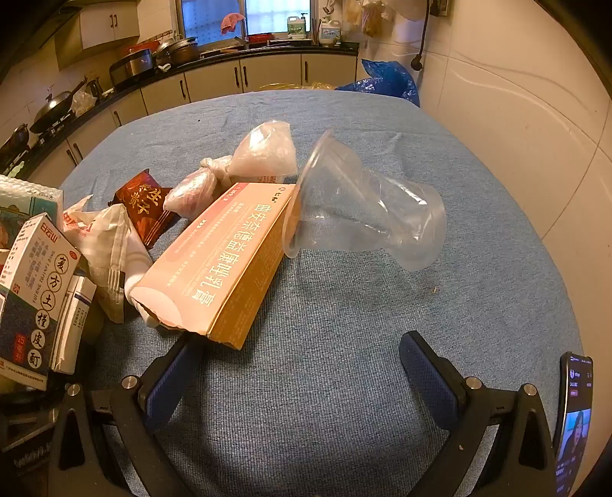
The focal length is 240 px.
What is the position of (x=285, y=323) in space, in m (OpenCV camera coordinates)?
(-0.008, 0.030, 0.117)

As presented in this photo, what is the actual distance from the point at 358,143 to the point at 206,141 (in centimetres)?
18.1

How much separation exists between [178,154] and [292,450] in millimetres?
297

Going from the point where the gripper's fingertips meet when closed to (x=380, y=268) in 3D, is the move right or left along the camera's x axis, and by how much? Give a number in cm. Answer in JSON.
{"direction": "right", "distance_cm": 4.6}

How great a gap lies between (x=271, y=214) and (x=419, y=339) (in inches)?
3.88

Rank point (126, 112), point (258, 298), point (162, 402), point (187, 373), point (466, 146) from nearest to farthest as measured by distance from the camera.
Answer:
1. point (162, 402)
2. point (187, 373)
3. point (258, 298)
4. point (466, 146)
5. point (126, 112)

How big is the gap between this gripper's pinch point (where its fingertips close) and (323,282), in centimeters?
2.8

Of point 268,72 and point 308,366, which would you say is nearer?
point 308,366

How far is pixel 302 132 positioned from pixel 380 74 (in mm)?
679

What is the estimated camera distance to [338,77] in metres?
1.08

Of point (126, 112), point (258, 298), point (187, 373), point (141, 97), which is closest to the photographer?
point (187, 373)

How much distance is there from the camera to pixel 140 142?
0.28 metres

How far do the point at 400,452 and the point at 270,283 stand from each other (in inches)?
4.38

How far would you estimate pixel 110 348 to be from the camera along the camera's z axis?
10.2 cm

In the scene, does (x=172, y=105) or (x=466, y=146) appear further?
(x=172, y=105)

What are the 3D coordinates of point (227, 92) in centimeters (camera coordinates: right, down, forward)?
(-46.2, -107.0, 112.8)

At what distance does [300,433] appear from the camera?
0.08 metres

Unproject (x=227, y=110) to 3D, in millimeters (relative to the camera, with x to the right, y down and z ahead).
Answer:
(-126, -258, 319)

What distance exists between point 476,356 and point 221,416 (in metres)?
0.14

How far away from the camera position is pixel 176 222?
161 mm

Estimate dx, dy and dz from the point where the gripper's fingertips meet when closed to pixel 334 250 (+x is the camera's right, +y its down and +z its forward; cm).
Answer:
(1.9, -4.5, 1.3)

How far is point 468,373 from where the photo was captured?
0.309 feet

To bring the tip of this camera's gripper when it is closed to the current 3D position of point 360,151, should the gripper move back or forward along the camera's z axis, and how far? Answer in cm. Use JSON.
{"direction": "forward", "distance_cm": 9.0}

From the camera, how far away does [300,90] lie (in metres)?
0.38

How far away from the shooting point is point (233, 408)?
9.1 cm

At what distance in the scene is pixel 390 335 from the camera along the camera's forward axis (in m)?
0.11

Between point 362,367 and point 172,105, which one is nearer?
point 362,367
